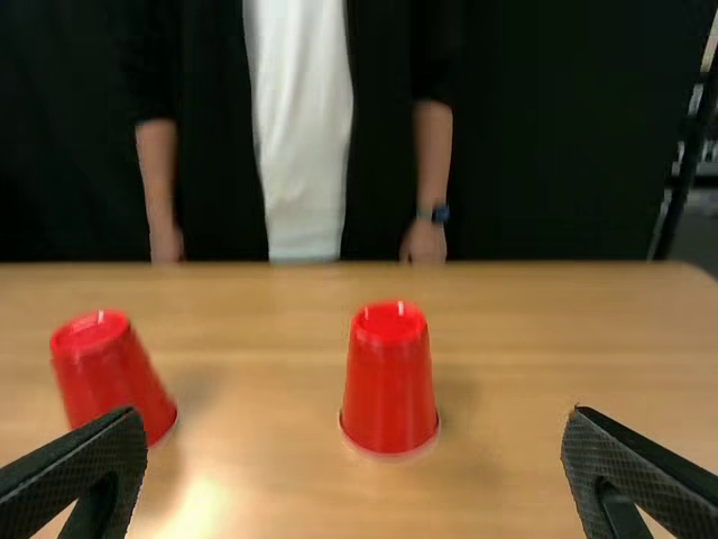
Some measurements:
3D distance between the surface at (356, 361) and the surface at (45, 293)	549 mm
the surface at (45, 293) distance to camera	648 mm
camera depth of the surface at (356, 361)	357 mm
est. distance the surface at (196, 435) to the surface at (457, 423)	243 mm
